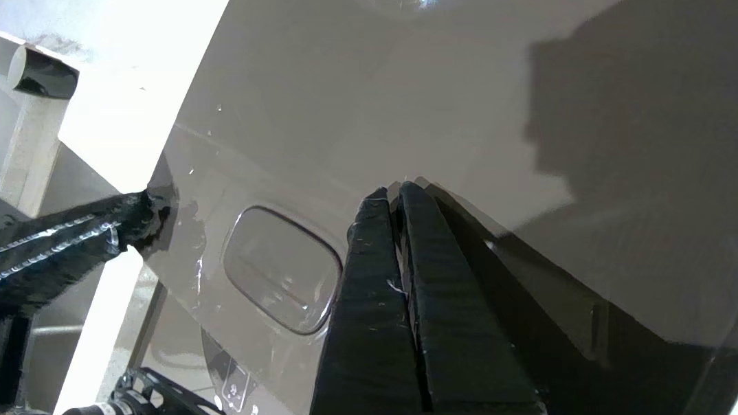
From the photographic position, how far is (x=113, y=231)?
0.189m

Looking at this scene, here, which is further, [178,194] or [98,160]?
[98,160]

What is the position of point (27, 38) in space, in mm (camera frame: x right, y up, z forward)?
(-379, 188, 497)

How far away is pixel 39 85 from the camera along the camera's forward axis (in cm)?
90.6

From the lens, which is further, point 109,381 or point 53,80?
point 53,80

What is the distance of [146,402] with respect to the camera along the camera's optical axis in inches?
21.35

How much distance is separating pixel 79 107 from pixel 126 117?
0.703ft

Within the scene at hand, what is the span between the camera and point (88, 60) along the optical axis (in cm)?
54.4

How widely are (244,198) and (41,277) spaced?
9.5cm

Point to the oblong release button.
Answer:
[282, 271]

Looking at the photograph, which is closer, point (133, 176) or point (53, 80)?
point (133, 176)

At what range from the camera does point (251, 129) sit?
0.210 metres

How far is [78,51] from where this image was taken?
53.5 centimetres

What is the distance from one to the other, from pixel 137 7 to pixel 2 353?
502mm

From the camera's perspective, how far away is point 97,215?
0.190 meters

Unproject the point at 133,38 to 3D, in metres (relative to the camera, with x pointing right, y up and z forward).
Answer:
(-0.301, 0.216, 0.573)

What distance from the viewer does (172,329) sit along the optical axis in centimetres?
70.7

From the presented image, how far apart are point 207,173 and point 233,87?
0.044m
